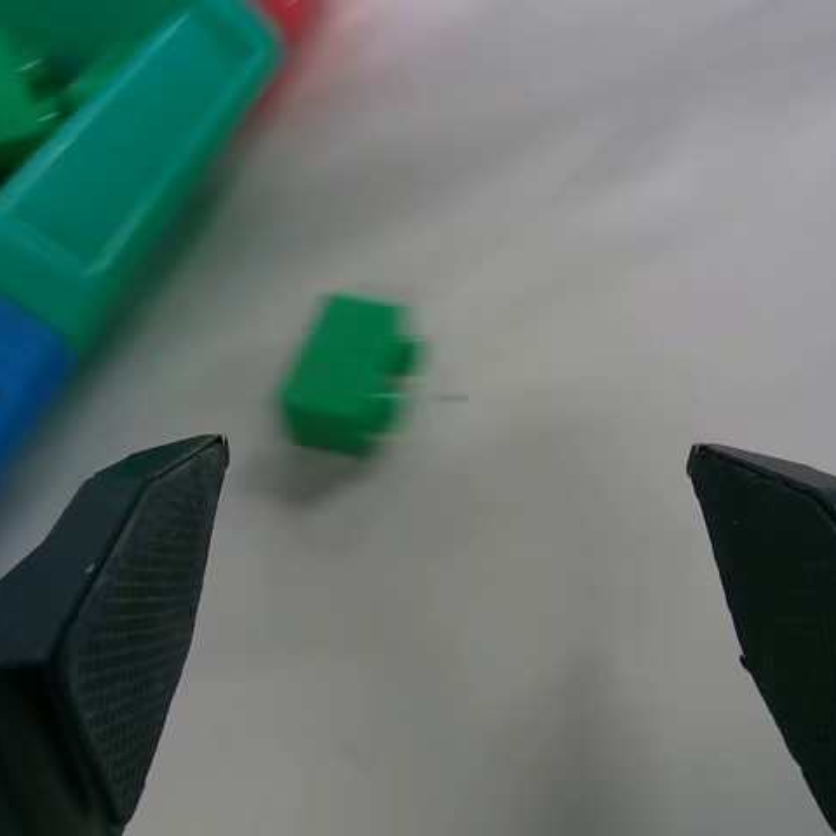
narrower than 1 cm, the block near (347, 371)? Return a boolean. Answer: False
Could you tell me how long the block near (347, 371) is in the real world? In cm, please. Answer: 3.6
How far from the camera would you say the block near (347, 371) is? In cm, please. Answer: 14.3
